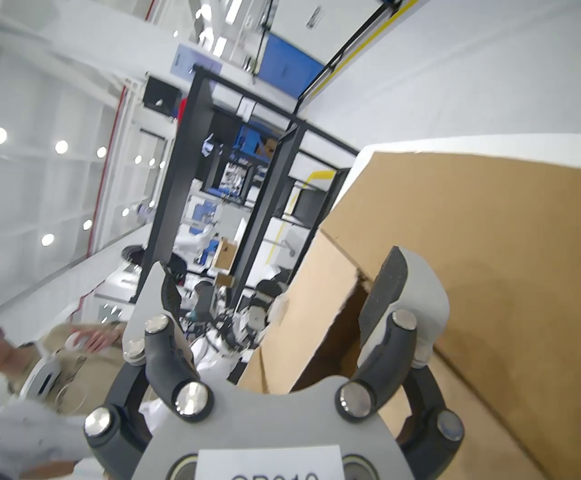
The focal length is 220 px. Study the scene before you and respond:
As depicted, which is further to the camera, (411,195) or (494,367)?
(411,195)

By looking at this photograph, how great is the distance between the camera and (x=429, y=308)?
76mm

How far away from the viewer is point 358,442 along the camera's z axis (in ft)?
0.157

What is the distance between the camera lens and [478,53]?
39.78 inches

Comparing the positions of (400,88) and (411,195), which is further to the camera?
(400,88)

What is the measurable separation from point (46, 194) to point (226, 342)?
16.468ft

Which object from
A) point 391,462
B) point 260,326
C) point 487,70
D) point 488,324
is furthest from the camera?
point 487,70

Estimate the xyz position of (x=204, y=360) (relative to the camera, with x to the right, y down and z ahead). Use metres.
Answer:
(-0.170, 0.270, 0.471)

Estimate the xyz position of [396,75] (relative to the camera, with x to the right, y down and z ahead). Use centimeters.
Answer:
(88.1, -124.7, 161.4)

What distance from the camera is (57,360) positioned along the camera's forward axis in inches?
26.12

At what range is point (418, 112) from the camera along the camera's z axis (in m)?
1.296

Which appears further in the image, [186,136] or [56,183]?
[56,183]

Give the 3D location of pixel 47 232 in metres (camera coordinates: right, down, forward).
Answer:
(-4.224, -0.060, 3.698)

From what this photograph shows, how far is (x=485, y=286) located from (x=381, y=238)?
0.089m

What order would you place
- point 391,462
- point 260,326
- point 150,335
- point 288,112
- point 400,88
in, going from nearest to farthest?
point 391,462 → point 150,335 → point 260,326 → point 288,112 → point 400,88

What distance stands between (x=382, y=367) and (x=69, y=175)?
5.570m

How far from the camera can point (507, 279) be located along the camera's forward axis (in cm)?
10.2

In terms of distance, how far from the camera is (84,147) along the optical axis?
402.3 cm

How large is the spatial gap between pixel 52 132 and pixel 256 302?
5065mm

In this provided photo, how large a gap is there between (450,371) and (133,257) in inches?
66.71

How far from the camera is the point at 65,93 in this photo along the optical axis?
3279 mm

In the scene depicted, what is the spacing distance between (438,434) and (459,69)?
1.705 meters

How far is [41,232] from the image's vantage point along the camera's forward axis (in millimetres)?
3568
